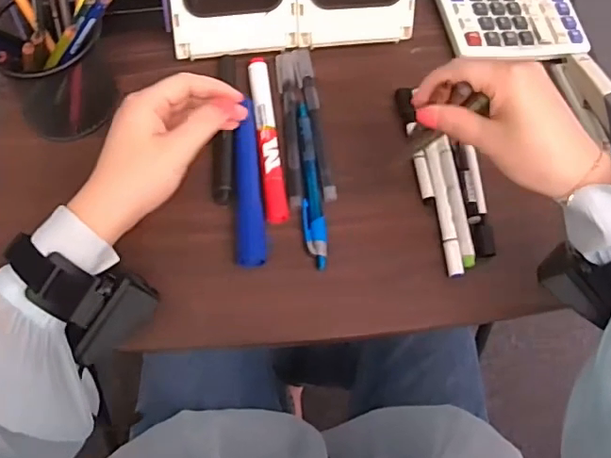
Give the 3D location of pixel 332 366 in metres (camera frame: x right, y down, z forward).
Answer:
(0.039, 0.192, 0.793)

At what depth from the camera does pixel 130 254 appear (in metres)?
0.420

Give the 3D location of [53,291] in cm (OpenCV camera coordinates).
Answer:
(-14.9, 4.1, 32.2)

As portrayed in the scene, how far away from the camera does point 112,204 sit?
33.9 cm

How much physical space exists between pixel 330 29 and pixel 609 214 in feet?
0.944

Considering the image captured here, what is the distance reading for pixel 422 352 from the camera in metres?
0.644

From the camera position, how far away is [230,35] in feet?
1.513

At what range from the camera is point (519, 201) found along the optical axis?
18.11 inches

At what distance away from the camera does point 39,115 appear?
1.370 ft

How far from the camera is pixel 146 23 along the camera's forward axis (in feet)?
1.528

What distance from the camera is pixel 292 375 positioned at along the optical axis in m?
0.860

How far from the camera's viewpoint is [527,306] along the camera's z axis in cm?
43.3

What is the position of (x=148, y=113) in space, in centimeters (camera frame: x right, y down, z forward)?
(-9.7, -7.1, 34.4)

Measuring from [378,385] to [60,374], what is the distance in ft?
1.339
